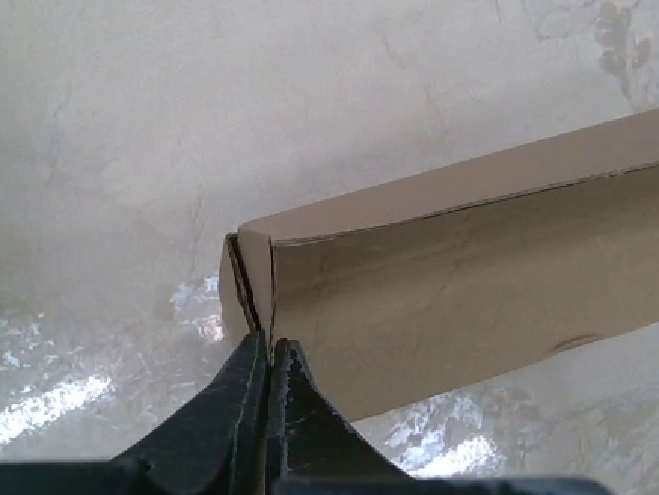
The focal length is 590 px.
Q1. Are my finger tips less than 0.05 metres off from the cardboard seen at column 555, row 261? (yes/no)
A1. no

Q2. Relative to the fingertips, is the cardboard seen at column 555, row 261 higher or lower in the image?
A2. higher

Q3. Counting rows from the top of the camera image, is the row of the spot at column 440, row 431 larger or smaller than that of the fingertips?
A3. larger

